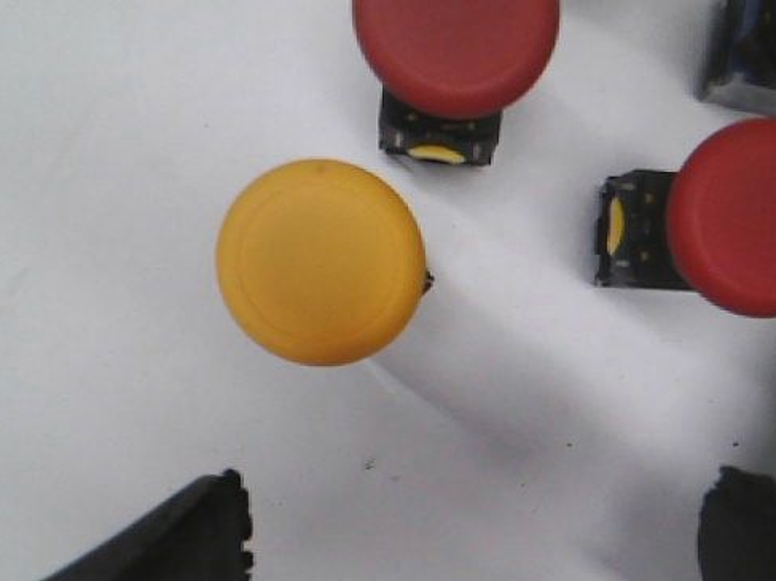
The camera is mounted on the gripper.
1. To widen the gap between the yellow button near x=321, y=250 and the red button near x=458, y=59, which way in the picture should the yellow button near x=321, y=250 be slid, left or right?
Left.
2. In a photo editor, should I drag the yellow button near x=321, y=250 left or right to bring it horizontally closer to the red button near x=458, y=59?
Right.
